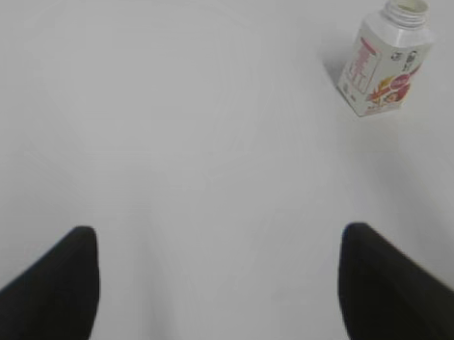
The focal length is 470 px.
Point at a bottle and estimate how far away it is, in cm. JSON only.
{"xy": [394, 39], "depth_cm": 42.4}
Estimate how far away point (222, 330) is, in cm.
34.3
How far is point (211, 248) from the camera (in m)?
0.386
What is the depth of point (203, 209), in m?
0.409
